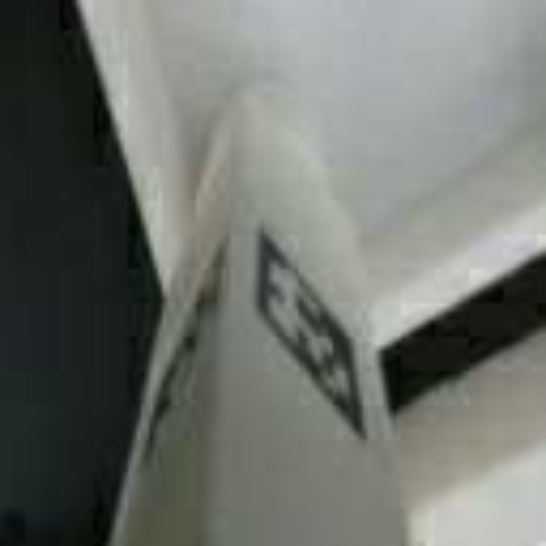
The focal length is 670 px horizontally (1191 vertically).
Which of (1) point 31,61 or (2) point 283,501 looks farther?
(1) point 31,61

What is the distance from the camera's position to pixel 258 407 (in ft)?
0.273

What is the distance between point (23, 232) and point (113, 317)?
0.029 meters

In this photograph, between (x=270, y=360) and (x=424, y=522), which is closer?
(x=270, y=360)

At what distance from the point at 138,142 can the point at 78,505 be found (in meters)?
0.087

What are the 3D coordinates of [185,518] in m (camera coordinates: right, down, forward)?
(-0.009, 0.014, 0.070)

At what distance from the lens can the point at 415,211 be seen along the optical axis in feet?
0.617

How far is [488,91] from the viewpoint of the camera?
18.2 cm

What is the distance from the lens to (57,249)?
0.197 metres

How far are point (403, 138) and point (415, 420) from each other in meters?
0.049

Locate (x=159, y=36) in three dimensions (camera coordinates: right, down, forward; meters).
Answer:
(-0.031, -0.036, 0.181)

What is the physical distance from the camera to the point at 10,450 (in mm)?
212

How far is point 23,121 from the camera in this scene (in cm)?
18.9

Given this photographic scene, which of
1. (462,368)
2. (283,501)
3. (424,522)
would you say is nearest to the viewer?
(283,501)

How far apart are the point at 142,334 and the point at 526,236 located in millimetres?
109

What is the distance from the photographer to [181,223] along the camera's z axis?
17.1 cm

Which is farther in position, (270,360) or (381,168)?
(381,168)

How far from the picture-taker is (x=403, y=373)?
0.665 ft

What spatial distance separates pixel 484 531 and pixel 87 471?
11.9 centimetres

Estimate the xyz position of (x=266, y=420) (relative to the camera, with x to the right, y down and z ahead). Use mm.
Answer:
(-1, 10, 83)

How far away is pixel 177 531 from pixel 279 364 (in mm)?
27

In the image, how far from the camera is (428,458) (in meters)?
0.190

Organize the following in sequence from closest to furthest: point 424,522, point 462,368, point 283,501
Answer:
point 283,501, point 424,522, point 462,368
